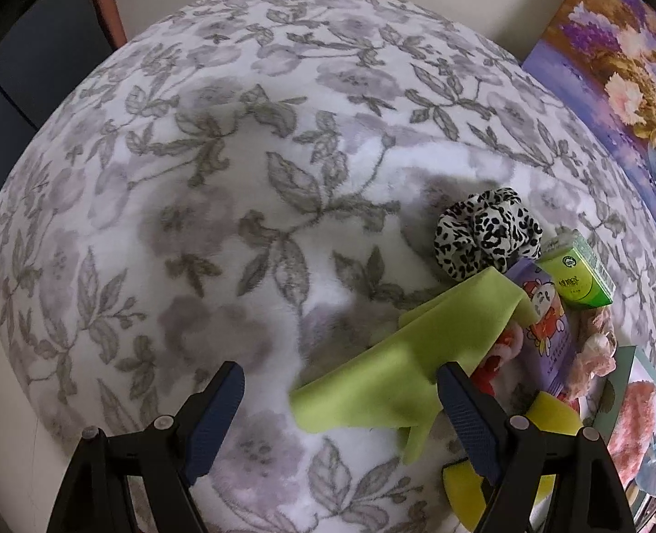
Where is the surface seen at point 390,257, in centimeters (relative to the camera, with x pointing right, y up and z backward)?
(3.7, 0.6, -16.5)

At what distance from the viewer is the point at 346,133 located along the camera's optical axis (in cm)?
17.7

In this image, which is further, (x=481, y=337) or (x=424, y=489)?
(x=424, y=489)

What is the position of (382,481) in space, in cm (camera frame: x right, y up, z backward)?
(3.2, -12.7, -12.9)

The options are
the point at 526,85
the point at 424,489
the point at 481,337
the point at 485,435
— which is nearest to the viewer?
the point at 485,435

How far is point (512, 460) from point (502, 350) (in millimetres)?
80

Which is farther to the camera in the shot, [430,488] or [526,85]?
[526,85]

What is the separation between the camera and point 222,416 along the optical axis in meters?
0.08

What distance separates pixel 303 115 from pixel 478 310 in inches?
6.39

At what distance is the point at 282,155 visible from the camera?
0.18 metres

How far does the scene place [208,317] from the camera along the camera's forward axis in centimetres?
14.9

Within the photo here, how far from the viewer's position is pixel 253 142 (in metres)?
0.18

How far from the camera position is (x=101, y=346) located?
13.8cm

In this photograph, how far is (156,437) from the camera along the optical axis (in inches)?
2.34

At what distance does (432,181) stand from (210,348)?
17.8 cm

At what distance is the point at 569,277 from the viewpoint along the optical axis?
0.477ft

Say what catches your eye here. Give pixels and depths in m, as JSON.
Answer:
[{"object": "leopard-print scrunchie", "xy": [486, 236], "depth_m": 0.136}, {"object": "lime-green cloth", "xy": [386, 368], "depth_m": 0.119}]

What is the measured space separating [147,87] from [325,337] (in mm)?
294
